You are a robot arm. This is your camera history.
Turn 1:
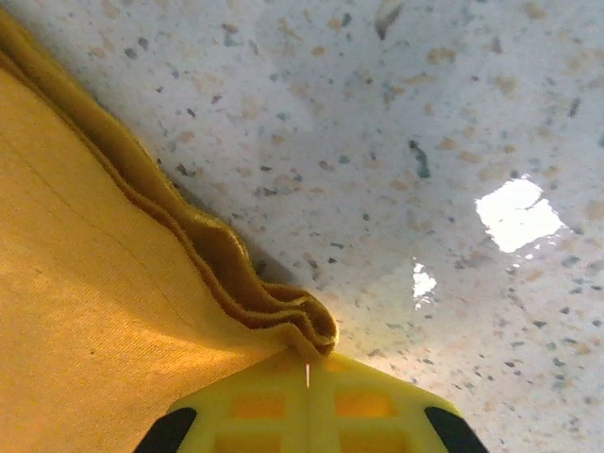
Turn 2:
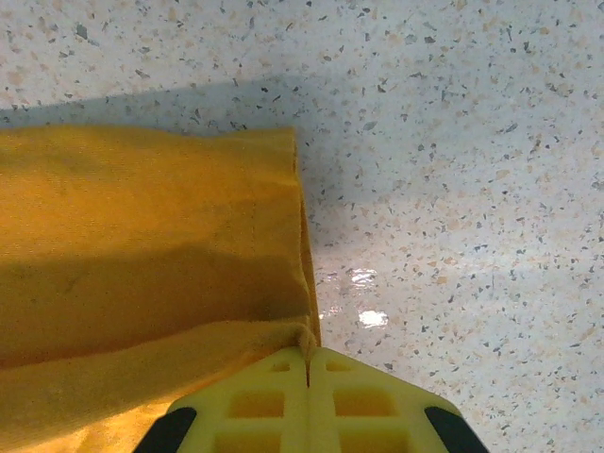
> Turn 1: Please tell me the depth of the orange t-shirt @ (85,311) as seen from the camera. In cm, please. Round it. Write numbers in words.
Nine centimetres.
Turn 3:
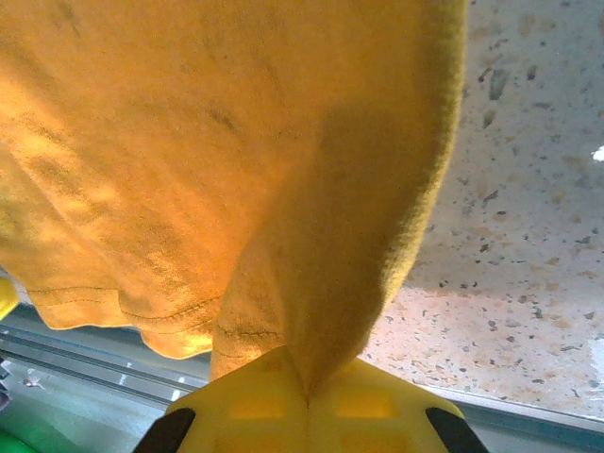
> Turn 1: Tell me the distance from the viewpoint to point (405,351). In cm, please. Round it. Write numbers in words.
Nine centimetres.
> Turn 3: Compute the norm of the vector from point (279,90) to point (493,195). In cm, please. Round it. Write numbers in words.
Five centimetres.
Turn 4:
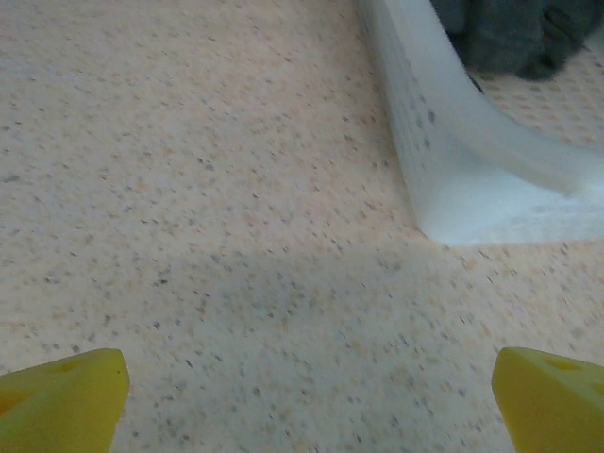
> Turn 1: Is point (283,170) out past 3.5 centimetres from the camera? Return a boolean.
True
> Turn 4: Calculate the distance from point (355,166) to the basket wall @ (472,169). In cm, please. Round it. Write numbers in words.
Ten centimetres.
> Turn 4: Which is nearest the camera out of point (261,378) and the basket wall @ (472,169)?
The basket wall @ (472,169).
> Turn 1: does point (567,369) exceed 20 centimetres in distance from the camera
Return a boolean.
False
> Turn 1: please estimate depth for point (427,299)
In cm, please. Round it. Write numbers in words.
Eight centimetres.
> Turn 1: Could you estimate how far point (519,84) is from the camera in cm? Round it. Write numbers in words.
Six centimetres.
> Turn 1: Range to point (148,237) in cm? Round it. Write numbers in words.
Eight centimetres.
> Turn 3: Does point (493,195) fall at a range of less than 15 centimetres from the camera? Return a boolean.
True
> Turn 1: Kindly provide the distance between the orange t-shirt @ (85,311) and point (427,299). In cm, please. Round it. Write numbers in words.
Eight centimetres.
